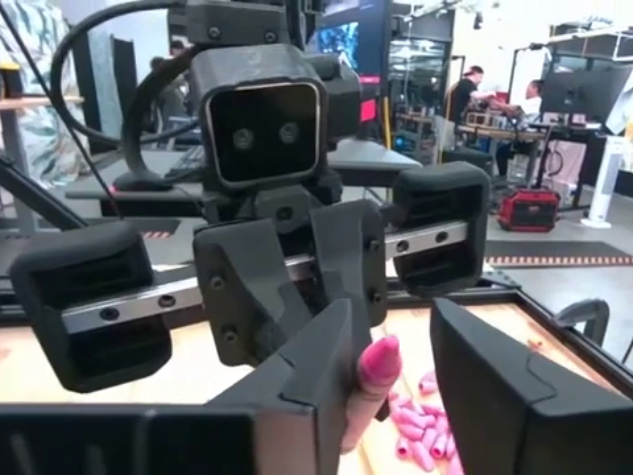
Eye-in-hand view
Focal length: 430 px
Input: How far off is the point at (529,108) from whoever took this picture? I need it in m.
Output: ~4.42 m.
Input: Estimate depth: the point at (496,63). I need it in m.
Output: ~4.88 m.
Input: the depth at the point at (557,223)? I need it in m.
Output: ~3.93 m.
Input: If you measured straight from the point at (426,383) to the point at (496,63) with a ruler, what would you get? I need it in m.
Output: ~5.35 m.
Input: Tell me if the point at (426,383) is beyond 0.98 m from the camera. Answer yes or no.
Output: No.
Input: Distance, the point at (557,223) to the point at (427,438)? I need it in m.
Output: ~4.21 m.
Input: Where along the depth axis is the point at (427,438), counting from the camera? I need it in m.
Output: ~0.37 m.
